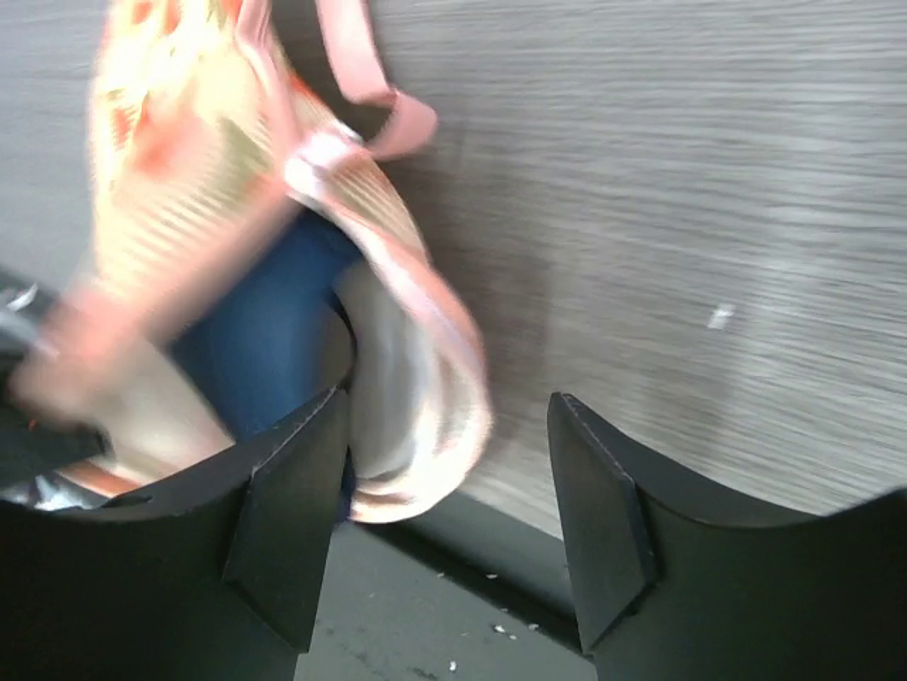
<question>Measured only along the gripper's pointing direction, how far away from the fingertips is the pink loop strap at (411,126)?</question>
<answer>14.1 centimetres</answer>
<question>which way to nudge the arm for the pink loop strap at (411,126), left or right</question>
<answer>left</answer>
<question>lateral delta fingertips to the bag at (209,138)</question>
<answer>6.8 centimetres to the left</answer>
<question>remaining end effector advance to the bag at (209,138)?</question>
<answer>6.3 centimetres</answer>
